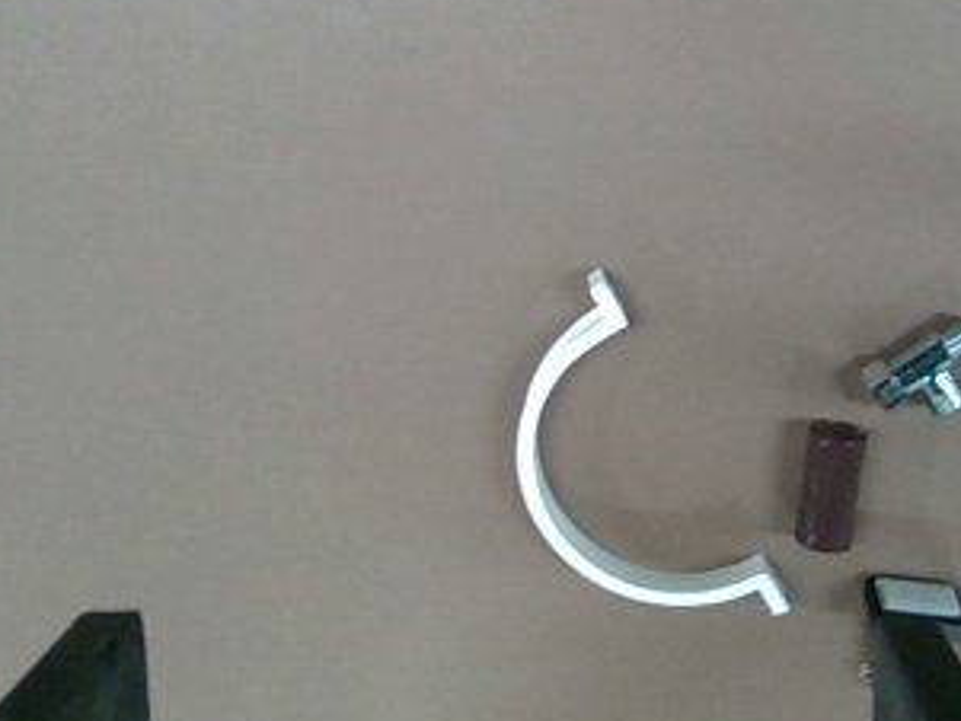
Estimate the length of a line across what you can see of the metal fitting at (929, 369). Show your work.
Actual size ~ 4.2 cm
Endpoints: (910, 343), (959, 410)
Size in pixels = sqrt((959 - 910)**2 + (410 - 343)**2) = 83 px
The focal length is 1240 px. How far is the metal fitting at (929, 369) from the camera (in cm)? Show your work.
Depth = focal length * actual size / size in pixels = 1240 * 4.2 / 83 = 62.7 cm
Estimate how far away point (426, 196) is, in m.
0.620
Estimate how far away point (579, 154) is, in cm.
61.3
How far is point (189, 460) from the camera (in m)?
0.653
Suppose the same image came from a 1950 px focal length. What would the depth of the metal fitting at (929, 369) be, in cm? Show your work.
Depth = focal length * actual size / size in pixels = 1950 * 4.2 / 83 = 98.7 cm
